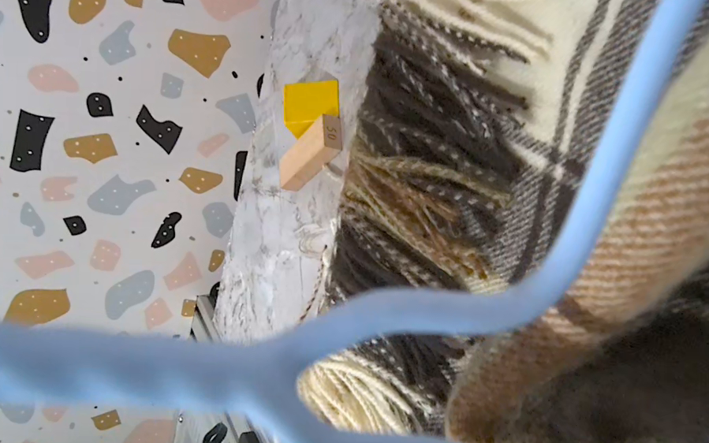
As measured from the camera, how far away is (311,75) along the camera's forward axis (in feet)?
1.481

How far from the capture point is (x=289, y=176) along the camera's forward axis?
0.436 meters

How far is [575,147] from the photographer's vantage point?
16.0 centimetres

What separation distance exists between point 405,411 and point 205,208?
450 millimetres

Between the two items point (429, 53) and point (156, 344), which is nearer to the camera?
point (156, 344)

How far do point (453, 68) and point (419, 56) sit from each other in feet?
0.059

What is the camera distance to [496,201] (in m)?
0.197

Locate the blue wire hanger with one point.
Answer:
(27,362)

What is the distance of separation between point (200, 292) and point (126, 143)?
17.5cm

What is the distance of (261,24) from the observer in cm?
58.8

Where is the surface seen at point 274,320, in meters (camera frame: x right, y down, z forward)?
(-0.065, 0.081, 0.469)

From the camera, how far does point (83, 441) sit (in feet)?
2.159

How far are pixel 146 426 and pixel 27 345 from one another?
2.287 feet

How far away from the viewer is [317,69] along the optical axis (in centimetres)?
44.5

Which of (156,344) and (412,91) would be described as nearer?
(156,344)

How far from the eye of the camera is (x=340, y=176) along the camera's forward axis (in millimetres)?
392

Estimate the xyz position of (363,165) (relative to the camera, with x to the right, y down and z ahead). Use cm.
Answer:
(0.6, -2.3, 24.9)
